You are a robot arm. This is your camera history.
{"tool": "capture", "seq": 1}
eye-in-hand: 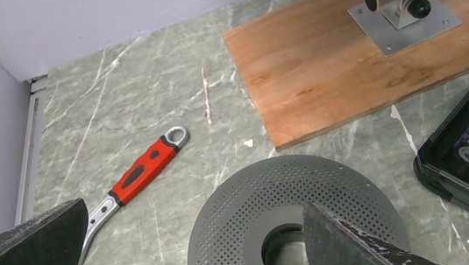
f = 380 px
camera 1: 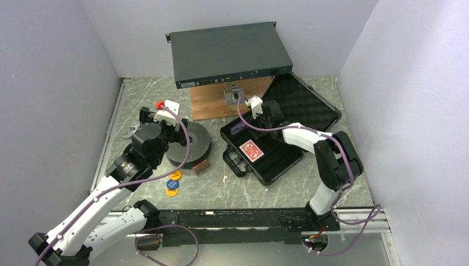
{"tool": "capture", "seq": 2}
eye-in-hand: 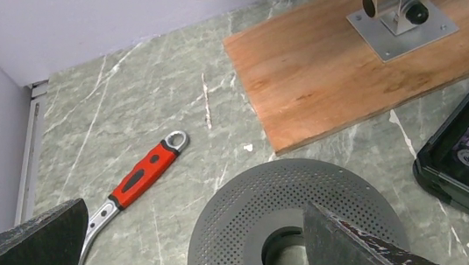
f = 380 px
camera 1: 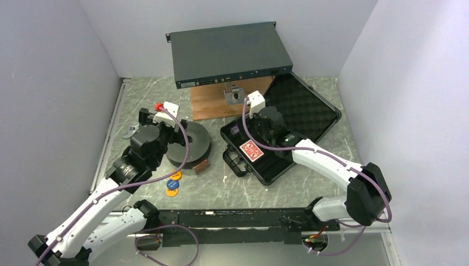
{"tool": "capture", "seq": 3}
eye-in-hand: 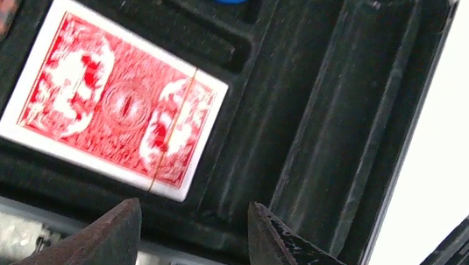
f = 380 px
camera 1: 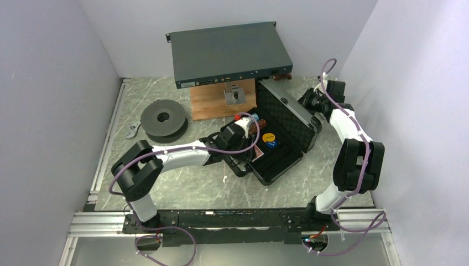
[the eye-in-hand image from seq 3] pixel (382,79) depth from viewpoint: 250 millimeters.
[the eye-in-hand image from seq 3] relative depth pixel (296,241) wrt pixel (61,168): -58 millimeters.
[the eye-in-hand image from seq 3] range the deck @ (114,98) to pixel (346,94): 155 millimeters.
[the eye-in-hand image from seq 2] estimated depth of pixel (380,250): 95 millimeters.
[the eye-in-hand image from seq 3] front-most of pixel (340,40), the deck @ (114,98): The deck @ (114,98).
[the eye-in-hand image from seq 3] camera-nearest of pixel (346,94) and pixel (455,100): Pixel (346,94).
